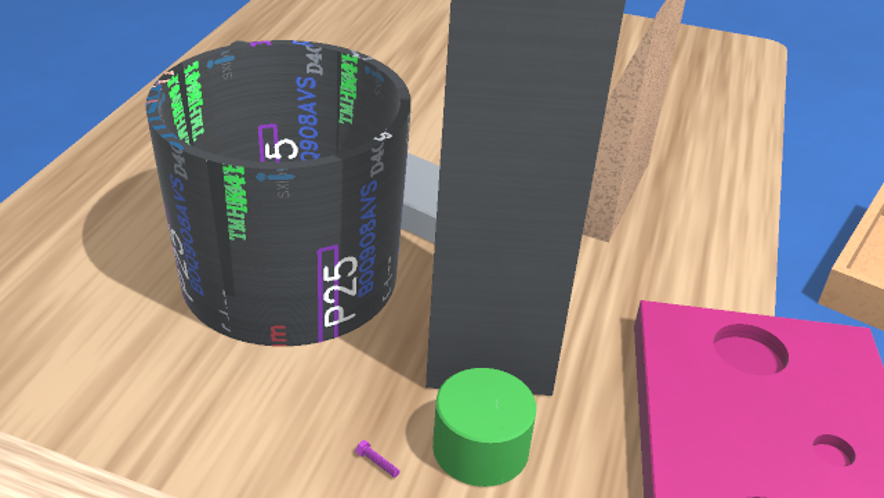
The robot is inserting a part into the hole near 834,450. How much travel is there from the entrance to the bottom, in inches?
0.2 inches
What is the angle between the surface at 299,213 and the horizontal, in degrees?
88°
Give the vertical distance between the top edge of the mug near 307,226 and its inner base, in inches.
2.9 inches
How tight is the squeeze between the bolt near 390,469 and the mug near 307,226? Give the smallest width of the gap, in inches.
2.0 inches
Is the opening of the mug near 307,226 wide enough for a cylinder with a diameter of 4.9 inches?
No
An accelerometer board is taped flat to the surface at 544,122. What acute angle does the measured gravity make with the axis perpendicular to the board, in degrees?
90°
